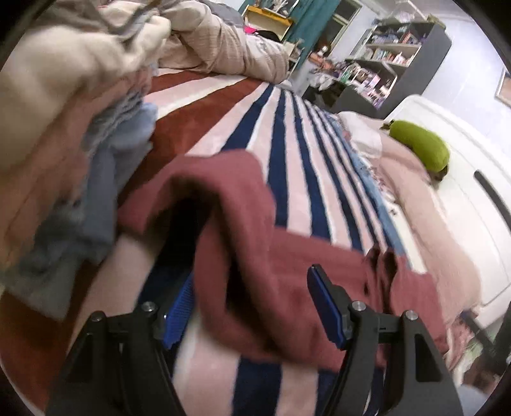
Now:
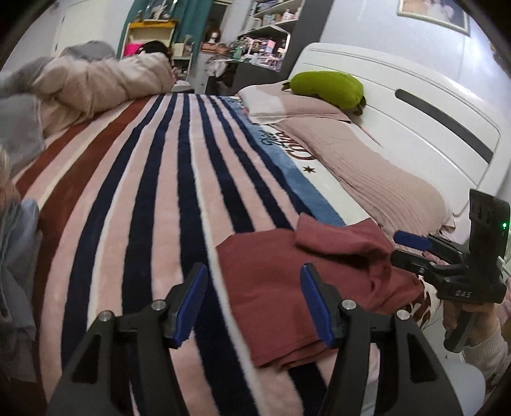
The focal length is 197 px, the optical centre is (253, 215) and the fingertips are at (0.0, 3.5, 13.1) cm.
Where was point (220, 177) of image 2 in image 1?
[335, 185]
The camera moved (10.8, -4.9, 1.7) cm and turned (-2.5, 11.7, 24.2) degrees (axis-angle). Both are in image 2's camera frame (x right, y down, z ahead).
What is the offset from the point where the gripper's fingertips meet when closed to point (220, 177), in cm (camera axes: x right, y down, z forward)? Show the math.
Same point in image 1: (335, 185)
Lens distortion: too large to triangulate
Estimated depth ≈ 36.1 cm
Right of the camera ≈ -6.2 cm
Down from the camera ≈ -7.3 cm
From the fingertips = (right, down, depth) - fingertips = (-6.2, -7.3, 36.1) - (0.0, 3.5, 13.1) = (-6.2, -10.8, 23.0) cm
Between the fingers? no
